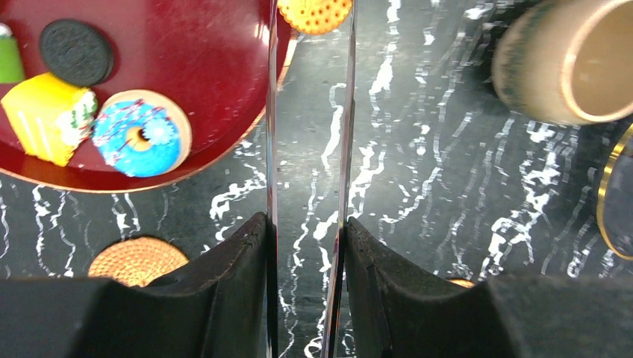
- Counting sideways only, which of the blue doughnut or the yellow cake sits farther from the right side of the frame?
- The yellow cake
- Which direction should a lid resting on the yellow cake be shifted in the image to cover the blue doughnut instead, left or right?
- Right
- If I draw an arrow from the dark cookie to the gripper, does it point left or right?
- Right
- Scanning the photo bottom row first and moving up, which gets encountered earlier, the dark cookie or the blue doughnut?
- The blue doughnut
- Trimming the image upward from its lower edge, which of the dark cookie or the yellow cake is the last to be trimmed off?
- The dark cookie
